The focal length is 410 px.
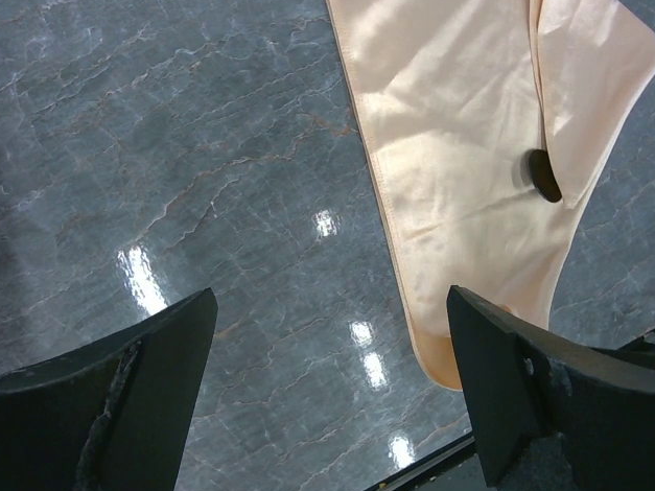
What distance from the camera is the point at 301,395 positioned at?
1.079ft

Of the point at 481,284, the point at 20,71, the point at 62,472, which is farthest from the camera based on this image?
the point at 481,284

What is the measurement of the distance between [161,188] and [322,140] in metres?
0.12

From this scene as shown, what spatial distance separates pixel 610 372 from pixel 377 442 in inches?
12.49

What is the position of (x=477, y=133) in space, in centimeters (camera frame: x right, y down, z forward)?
(13.2, -9.9, 35.6)

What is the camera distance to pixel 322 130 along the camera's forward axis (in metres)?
0.32

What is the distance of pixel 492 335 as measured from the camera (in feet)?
0.35

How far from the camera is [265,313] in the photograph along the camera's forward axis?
315 mm

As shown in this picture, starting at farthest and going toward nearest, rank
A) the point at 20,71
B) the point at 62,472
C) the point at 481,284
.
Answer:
the point at 481,284 > the point at 20,71 > the point at 62,472

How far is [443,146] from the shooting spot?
1.138 ft

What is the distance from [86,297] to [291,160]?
17.3cm

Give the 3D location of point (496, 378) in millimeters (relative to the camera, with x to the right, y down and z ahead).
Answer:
(44, 34, 104)

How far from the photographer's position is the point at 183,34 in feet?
0.93

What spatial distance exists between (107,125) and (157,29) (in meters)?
0.07

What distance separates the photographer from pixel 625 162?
41.1 cm

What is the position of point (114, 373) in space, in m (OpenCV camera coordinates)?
(-0.043, 0.026, 0.082)

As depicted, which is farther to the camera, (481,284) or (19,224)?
(481,284)

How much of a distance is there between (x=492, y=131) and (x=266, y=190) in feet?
0.68

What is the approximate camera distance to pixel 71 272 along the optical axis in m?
0.28

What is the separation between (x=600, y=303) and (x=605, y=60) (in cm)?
24.1

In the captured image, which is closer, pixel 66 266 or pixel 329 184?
pixel 66 266

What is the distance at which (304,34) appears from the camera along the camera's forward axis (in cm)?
30.7

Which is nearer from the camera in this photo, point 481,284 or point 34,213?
point 34,213
